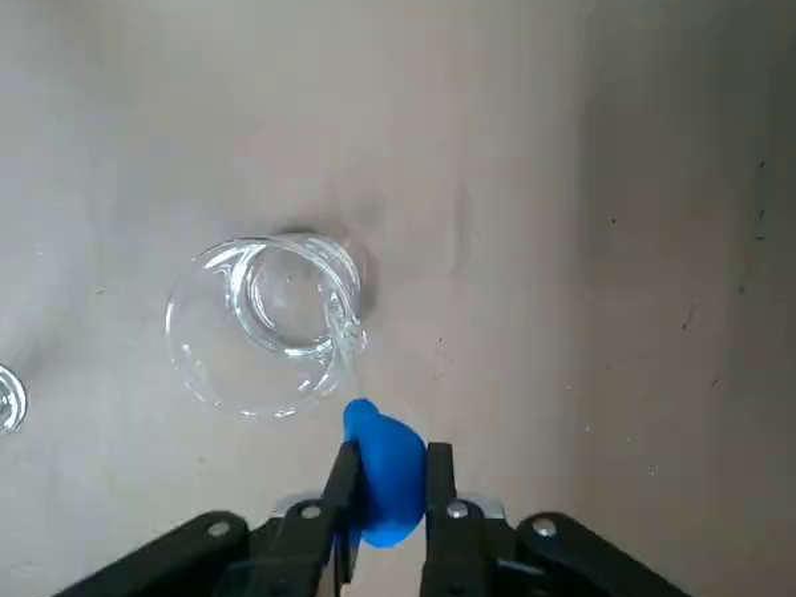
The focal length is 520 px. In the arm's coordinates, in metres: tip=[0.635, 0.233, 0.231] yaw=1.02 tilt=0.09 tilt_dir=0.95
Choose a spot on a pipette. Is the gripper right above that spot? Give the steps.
Pipette: at (383, 476)
Going straight down, the gripper lands at: (398, 467)
Offset right in the picture ≈ -0.005 m
Offset up in the picture ≈ 0.006 m
Picture right, in the arm's axes = (cos(yaw), sin(yaw)) = (cos(1.02), sin(1.02)) = (0.523, 0.852)
Picture up, in the arm's axes = (-sin(yaw), cos(yaw)) = (-0.852, 0.523)
Move = offset right × picture right + offset up × picture up = -0.005 × (0.523, 0.852) + 0.006 × (-0.852, 0.523) = (-0.008, -0.001) m
New position = tip + move = (0.635, 0.233) + (-0.008, -0.001) = (0.627, 0.232) m
Distance to move = √((-0.008)² + (-0.001)²) = 0.008 m
Lined up (within 0.02 m)? 0.008 < 0.02, so yes
